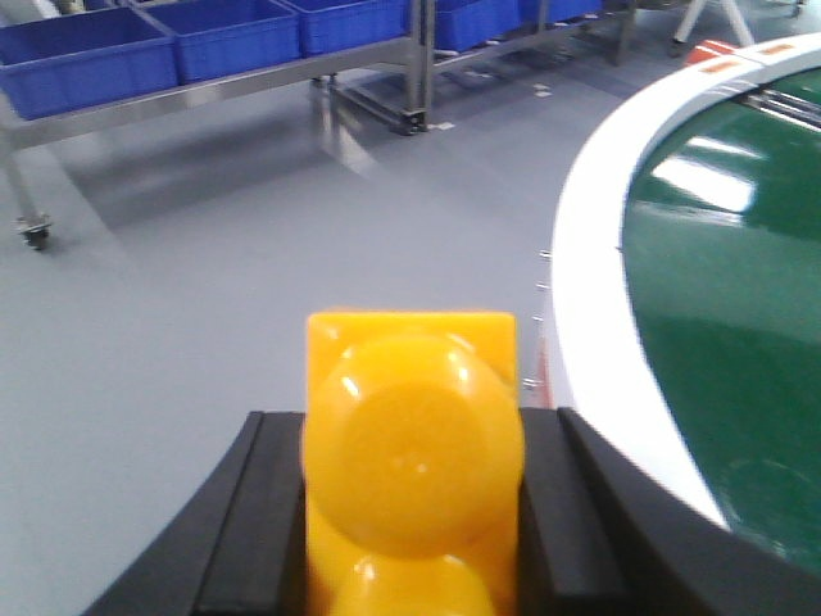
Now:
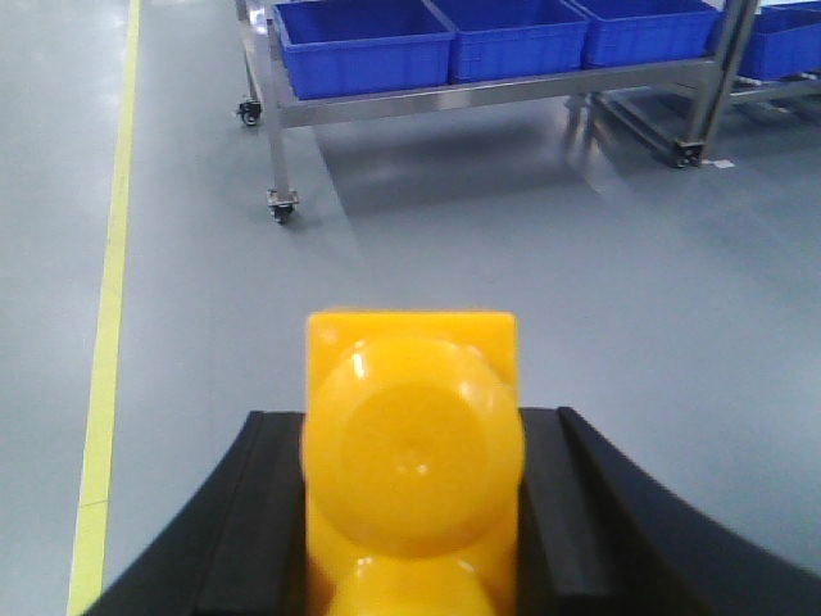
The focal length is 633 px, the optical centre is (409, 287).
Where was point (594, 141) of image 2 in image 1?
[341, 127]
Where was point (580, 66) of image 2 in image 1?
[300, 55]
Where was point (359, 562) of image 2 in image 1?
moved
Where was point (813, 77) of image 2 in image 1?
[496, 43]
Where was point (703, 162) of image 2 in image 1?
[429, 127]
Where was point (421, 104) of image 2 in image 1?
[159, 106]
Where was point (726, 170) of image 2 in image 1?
[449, 130]
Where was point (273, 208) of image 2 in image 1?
[25, 235]
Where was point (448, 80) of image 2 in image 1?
[178, 81]
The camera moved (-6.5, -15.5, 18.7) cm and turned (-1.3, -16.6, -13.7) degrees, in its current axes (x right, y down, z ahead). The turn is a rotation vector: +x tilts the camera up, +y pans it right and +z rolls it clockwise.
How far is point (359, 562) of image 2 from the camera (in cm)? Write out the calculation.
Match in image 1: it moved, so can't triangulate
Depth by eye ~ 9.0 cm
